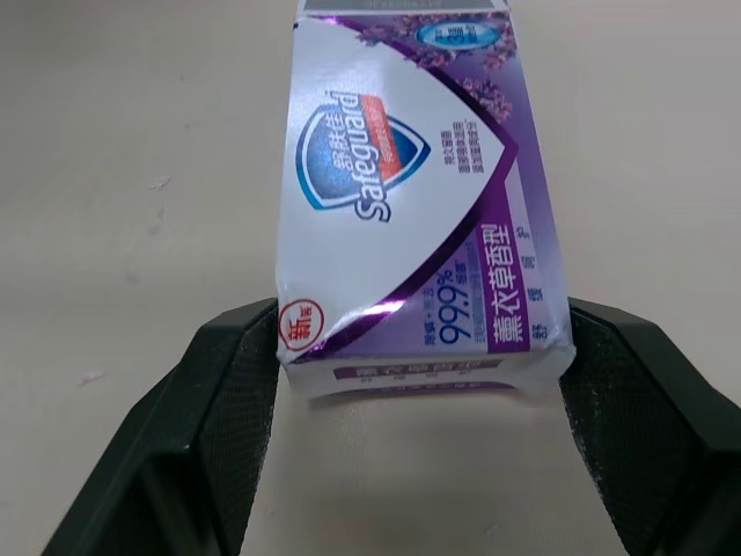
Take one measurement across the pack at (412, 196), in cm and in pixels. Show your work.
Actual size ≈ 5.5 cm
Edge pixels: (280, 200), (548, 193)
Size in pixels = √((548 − 280)² + (200 − 193)²) = 268 px
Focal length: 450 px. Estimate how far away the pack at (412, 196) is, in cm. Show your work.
Depth = focal length × actual size / size in pixels = 450 × 5.5 / 268 = 9.2 cm
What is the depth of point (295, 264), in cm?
8.5
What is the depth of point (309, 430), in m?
0.11
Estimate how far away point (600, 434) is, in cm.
7.7
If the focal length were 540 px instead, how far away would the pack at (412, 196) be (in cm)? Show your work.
Depth = focal length × actual size / size in pixels = 540 × 5.5 / 268 = 11.1 cm
